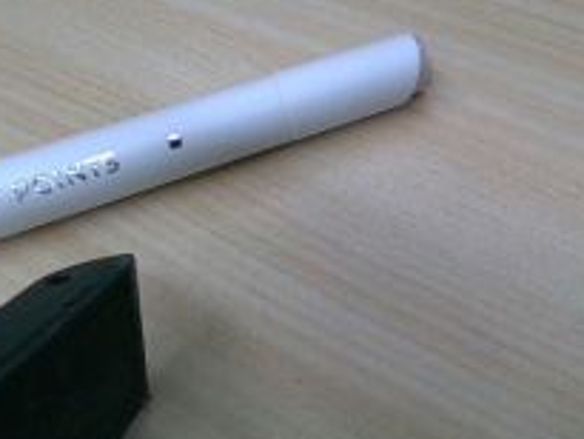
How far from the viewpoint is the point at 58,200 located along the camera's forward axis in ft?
0.357

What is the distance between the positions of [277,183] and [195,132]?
17 millimetres

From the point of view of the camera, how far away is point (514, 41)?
4.94 inches

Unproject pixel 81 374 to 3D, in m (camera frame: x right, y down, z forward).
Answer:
(-0.023, 0.017, 0.071)

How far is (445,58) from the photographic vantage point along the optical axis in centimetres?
12.5

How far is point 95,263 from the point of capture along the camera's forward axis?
82mm

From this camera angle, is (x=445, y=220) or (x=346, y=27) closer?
(x=445, y=220)

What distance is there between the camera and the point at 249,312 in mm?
104

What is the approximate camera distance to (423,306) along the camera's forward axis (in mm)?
101

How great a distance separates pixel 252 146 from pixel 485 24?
58 mm

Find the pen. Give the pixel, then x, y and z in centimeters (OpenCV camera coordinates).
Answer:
(106, 172), at (-3.0, -0.8, 10.9)

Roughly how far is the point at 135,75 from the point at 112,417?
0.252ft

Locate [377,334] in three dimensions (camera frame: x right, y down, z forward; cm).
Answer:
(1.4, 1.9, 9.9)

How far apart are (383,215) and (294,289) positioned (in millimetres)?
21

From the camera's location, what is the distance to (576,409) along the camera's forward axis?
0.089 meters

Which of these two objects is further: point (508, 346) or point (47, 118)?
point (47, 118)

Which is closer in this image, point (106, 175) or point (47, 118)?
point (106, 175)

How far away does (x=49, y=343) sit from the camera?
2.57 inches
